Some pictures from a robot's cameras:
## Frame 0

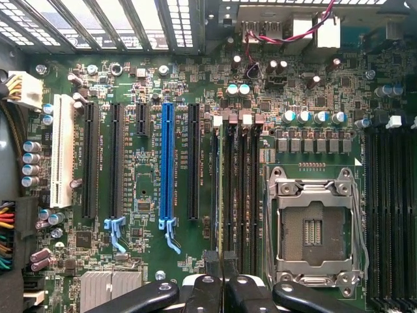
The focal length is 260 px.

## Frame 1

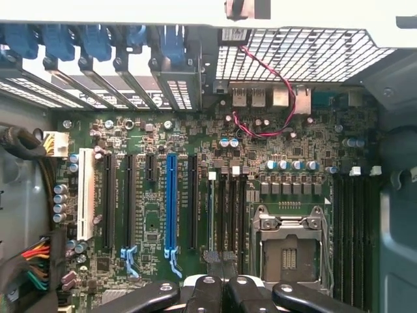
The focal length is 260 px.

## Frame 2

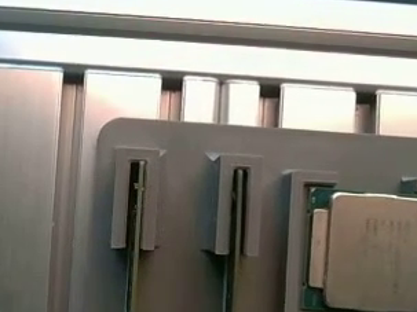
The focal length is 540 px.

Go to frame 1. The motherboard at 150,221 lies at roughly 252mm from the camera.
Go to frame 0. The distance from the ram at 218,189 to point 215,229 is 33mm.
